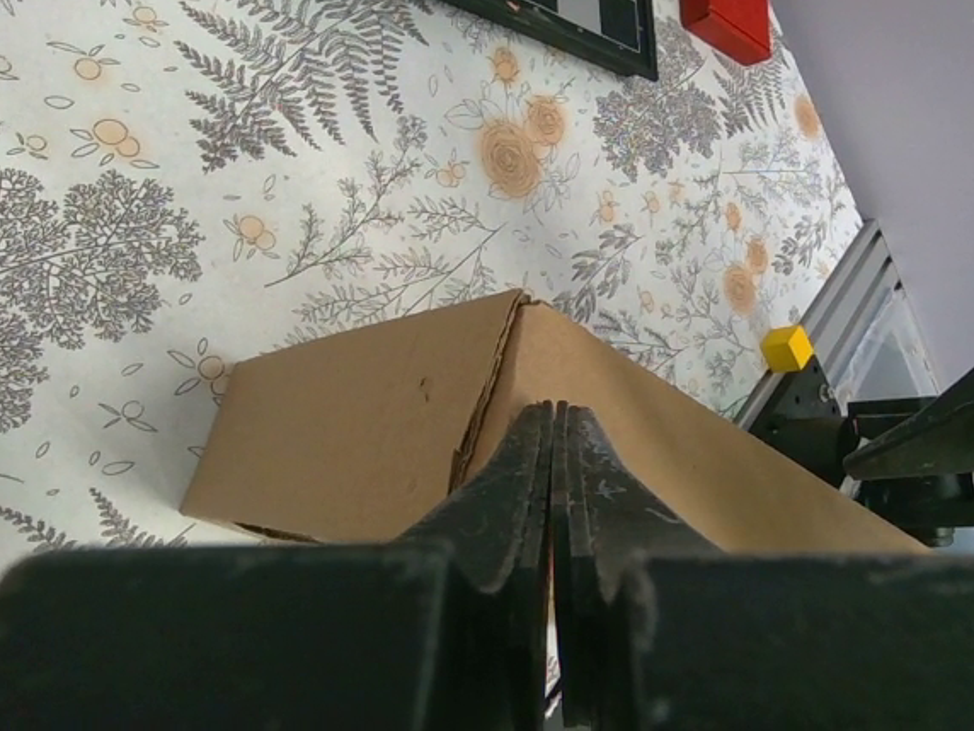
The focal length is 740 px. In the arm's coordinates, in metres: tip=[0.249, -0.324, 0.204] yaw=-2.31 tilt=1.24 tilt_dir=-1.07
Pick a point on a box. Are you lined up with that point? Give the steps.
Box: at (365, 416)
Going straight down, the gripper lands at: (231, 461)
Gap right in the picture ≈ -0.009 m (measured in the arm's xy plane; from this camera angle, the point appears right of the landing spot)
Gap up in the picture ≈ 0.005 m
Picture right, in the arm's axes = (cos(yaw), sin(yaw)) = (cos(-2.31), sin(-2.31)) = (-0.674, -0.739)
Picture up, in the arm's axes = (-sin(yaw), cos(yaw)) = (0.739, -0.674)
Move = gap right × picture right + gap up × picture up = -0.009 × (-0.674, -0.739) + 0.005 × (0.739, -0.674) = (0.010, 0.003) m
New position = tip + move = (0.249, -0.324) + (0.010, 0.003) = (0.259, -0.321) m
Distance to move = √(0.010² + 0.003²) = 0.010 m
Lined up (within 0.02 m)? 0.010 < 0.02, so yes
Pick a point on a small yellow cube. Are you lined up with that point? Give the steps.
Small yellow cube: at (787, 348)
Going straight down, the gripper lands at: (231, 461)
Gap right in the picture ≈ 0.378 m
Gap up in the picture ≈ 0.096 m
Picture right, in the arm's axes = (cos(yaw), sin(yaw)) = (cos(-2.31), sin(-2.31)) = (-0.674, -0.739)
Picture up, in the arm's axes = (-sin(yaw), cos(yaw)) = (0.739, -0.674)
Move = gap right × picture right + gap up × picture up = 0.378 × (-0.674, -0.739) + 0.096 × (0.739, -0.674) = (-0.184, -0.344) m
New position = tip + move = (0.249, -0.324) + (-0.184, -0.344) = (0.065, -0.668) m
Distance to move = √((-0.184)² + (-0.344)²) = 0.390 m
Lined up (within 0.02 m)? 0.390 ≥ 0.02, so no
